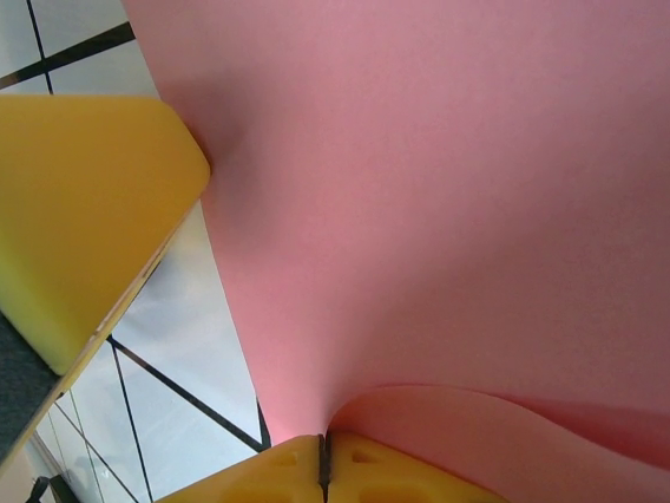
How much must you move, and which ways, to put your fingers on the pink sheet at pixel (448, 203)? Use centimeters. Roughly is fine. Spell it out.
two centimetres right, then six centimetres up, then one centimetre back
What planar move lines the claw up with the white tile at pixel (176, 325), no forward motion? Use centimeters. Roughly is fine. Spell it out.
four centimetres left, then zero centimetres up
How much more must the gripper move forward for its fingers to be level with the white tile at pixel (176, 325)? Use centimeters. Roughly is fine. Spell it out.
five centimetres
